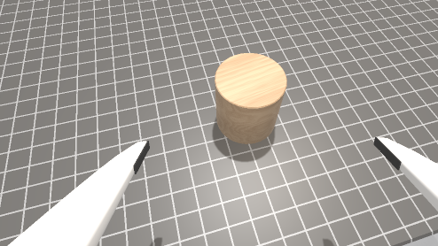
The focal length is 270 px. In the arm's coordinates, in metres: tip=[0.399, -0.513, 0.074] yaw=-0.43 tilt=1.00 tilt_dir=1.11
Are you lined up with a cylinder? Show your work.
Cylinder: pixel (248, 97)
Spot straight below the gripper: (247, 197)
Offset right in the image ≈ -0.001 m
Offset up in the image ≈ 0.052 m
Image right, in the arm's axes = (cos(yaw), sin(yaw)) = (cos(-0.43), sin(-0.43)) = (0.909, -0.417)
Image up, in the arm's axes = (-sin(yaw), cos(yaw)) = (0.417, 0.909)
Move = offset right × image right + offset up × image up = -0.001 × (0.909, -0.417) + 0.052 × (0.417, 0.909) = (0.021, 0.048) m
Goal = tip + move = (0.399, -0.513) + (0.021, 0.048) = (0.420, -0.465) m
Distance to move = √(0.021² + 0.048²) = 0.052 m
Lined up (within 0.02 m)? 0.052 ≥ 0.02, so no
